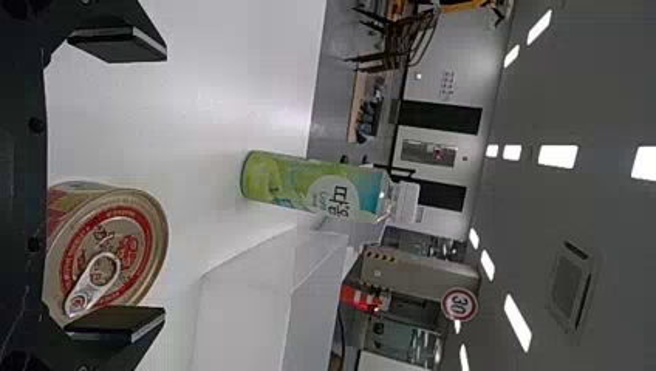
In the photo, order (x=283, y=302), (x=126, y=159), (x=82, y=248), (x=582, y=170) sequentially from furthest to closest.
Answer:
1. (x=582, y=170)
2. (x=283, y=302)
3. (x=126, y=159)
4. (x=82, y=248)

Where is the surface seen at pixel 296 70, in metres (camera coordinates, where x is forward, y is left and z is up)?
(0.443, 0.042, 0.151)

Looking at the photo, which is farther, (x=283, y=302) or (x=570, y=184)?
(x=570, y=184)

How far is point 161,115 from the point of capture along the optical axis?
23.2cm

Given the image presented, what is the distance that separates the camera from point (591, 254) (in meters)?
3.280

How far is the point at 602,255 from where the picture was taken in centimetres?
311.3

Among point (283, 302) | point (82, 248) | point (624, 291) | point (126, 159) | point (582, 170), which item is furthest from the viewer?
point (582, 170)

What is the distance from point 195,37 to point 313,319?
0.468 metres

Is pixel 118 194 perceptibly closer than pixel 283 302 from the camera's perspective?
Yes

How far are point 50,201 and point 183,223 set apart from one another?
122 millimetres

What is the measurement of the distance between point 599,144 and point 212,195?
14.389 feet

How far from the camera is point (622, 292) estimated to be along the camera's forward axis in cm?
276.5

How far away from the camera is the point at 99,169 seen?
0.194 m

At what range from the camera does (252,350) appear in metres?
0.302

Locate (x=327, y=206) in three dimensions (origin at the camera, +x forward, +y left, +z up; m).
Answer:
(0.330, 0.001, -0.022)

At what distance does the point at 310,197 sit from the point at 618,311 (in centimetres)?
361.7

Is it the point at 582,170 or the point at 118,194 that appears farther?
the point at 582,170

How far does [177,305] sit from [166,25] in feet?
0.727

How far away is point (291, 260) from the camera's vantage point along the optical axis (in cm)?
38.0

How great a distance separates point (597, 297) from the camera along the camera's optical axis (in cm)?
306.7

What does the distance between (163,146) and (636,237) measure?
144.17 inches

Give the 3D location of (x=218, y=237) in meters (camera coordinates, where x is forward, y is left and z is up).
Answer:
(0.333, 0.109, -0.053)

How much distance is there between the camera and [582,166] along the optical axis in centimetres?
376.8
